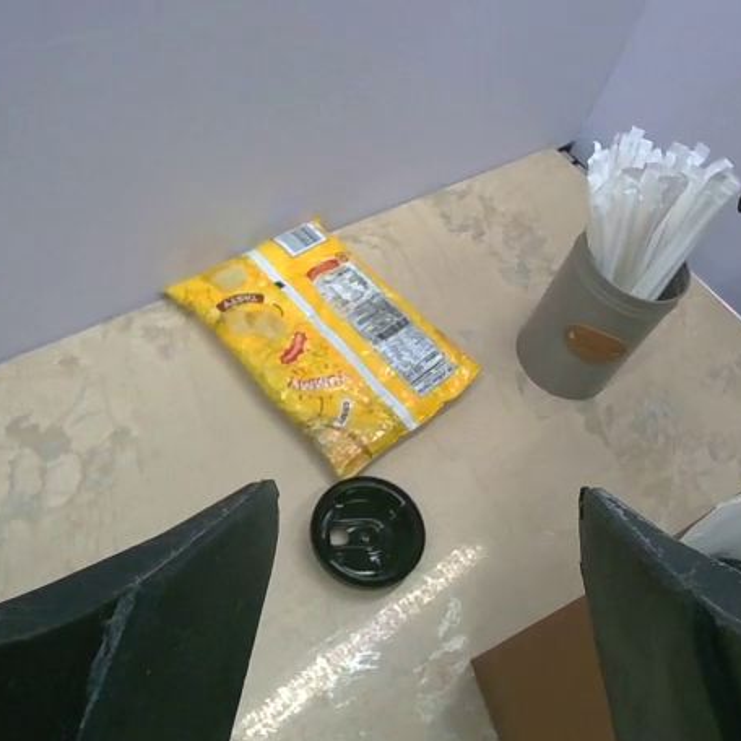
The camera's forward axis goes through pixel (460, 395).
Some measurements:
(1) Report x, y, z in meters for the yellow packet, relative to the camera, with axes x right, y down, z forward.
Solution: -0.109, -0.041, 0.558
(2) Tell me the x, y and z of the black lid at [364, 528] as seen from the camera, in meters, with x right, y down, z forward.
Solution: -0.075, 0.105, 0.498
